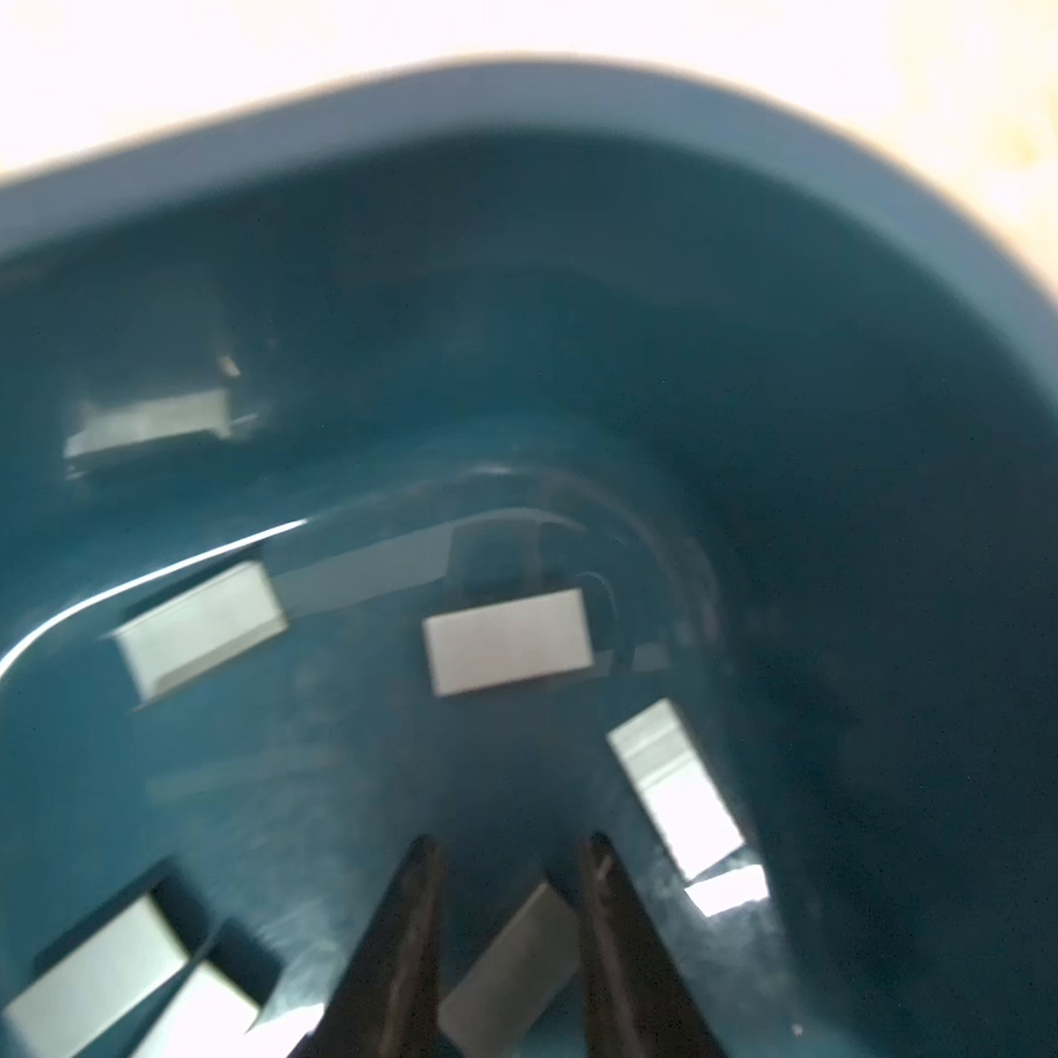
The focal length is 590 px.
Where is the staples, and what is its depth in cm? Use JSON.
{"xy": [504, 642], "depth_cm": 9.9}
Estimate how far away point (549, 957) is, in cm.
9.8
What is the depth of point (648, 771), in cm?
10.0
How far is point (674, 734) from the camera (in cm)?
10.0
